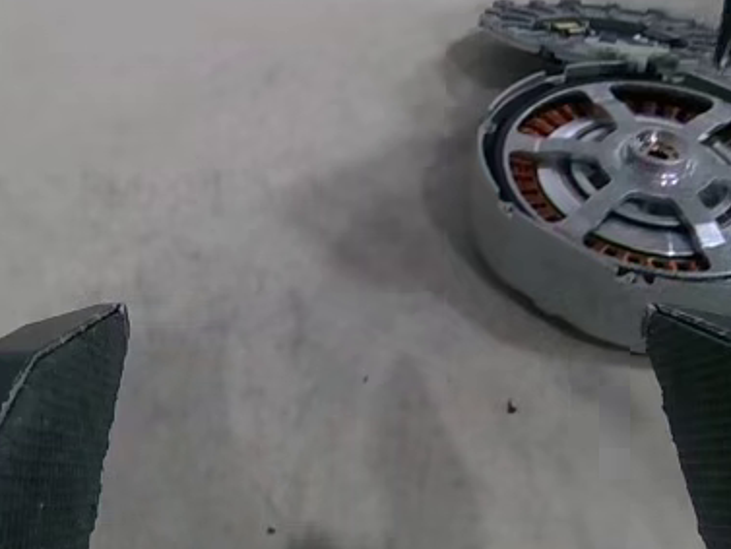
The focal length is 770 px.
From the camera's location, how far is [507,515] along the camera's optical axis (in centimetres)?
16.6

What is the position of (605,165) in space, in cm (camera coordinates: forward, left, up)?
(20.2, -6.2, 2.8)

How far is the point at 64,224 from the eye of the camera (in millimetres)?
224

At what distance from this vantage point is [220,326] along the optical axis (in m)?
0.198

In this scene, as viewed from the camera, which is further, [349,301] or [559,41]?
[559,41]

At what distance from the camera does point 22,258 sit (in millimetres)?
213

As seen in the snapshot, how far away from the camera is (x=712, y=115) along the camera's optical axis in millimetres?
220

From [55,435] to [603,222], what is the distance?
148 mm

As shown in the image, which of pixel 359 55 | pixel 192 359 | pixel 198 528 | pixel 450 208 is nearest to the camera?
pixel 198 528

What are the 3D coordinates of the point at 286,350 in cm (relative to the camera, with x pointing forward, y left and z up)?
(19.4, 2.0, -1.9)

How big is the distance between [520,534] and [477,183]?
0.090 metres

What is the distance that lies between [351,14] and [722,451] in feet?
0.852

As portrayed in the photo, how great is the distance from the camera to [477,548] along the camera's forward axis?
0.527 ft

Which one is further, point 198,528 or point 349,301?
point 349,301

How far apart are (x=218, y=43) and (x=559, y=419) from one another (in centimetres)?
19.5

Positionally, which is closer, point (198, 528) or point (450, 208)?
point (198, 528)

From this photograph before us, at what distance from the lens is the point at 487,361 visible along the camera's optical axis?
193mm

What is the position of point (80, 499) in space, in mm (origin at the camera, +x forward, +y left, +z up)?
(83, 31, -25)

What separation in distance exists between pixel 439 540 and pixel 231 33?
21.5 centimetres

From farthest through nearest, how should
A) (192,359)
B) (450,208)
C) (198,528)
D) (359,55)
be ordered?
(359,55) → (450,208) → (192,359) → (198,528)

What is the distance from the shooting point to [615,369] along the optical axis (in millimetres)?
194

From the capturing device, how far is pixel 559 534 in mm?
163

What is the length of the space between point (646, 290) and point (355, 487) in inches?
3.14
